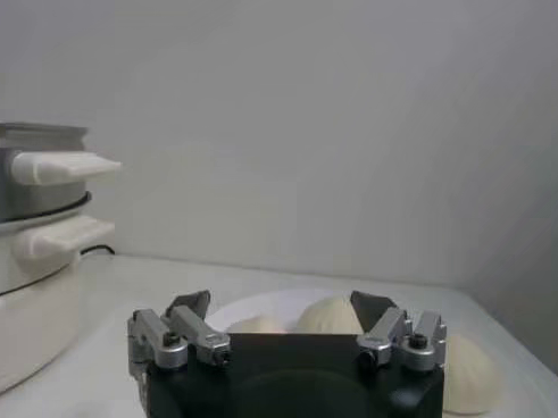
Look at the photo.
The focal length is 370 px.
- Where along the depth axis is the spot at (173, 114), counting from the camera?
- about 602 mm
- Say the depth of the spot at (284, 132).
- about 591 mm
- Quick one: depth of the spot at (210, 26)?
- about 576 mm
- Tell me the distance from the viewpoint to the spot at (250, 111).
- about 590 mm
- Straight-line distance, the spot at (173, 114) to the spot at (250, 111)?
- about 128 mm
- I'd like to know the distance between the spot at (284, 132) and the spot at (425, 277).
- about 332 mm
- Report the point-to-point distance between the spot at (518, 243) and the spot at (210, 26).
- about 595 mm
